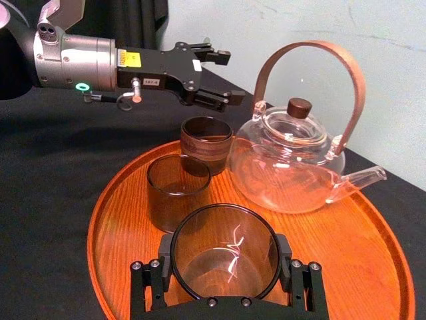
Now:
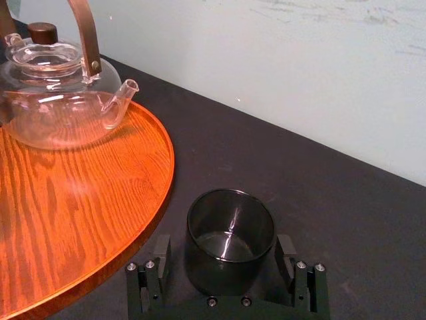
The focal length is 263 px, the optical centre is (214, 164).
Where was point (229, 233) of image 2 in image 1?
out of view
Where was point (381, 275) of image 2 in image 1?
out of view
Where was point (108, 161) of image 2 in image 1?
[323, 235]
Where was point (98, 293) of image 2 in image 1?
out of view
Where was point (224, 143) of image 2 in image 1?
out of view
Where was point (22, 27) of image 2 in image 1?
[208, 77]
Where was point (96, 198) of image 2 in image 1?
[325, 279]
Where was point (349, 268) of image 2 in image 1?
out of view
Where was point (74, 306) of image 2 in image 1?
out of view
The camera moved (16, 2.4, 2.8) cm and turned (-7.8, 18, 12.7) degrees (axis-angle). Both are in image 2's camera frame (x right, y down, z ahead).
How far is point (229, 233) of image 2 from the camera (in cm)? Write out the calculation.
Same point in image 1: out of view, so can't triangulate
Estimated depth ~ 24.6 cm
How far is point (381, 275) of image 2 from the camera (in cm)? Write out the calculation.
Same point in image 1: out of view, so can't triangulate
Estimated depth ~ 23.8 cm
